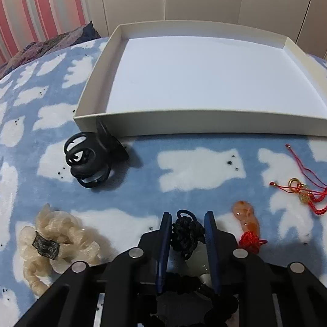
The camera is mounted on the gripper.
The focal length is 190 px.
Question: In this picture, how far from the camera is the cream scrunchie located at x=50, y=245?
(A) 4.6 inches
(B) 2.9 inches
Answer: A

Question: How far from the point at x=200, y=70 is the polar-bear blanket located at x=199, y=166?
(A) 3.3 inches
(B) 1.9 inches
(C) 5.8 inches
Answer: C

Question: Could you check which is nearer to the camera, the polar-bear blanket located at x=199, y=166 or the orange pendant located at x=245, y=218?
(A) the orange pendant
(B) the polar-bear blanket
Answer: A

Question: The point at x=68, y=109: how much farther than the white tray located at x=211, y=120?
(A) 0.9 inches
(B) 1.9 inches
(C) 4.0 inches
Answer: B

Question: I want to know how far the point at x=271, y=137 is from the camera.
(A) 13.5 inches
(B) 6.8 inches
Answer: B

Question: Compare the pale jade pendant located at x=197, y=264 with the point at x=141, y=70: which one is closer to the camera?
(A) the point at x=141, y=70
(B) the pale jade pendant located at x=197, y=264
Answer: B

Question: Compute the depth of the point at x=150, y=109 in camera coordinates.
(A) 8.7 inches
(B) 5.8 inches
Answer: B

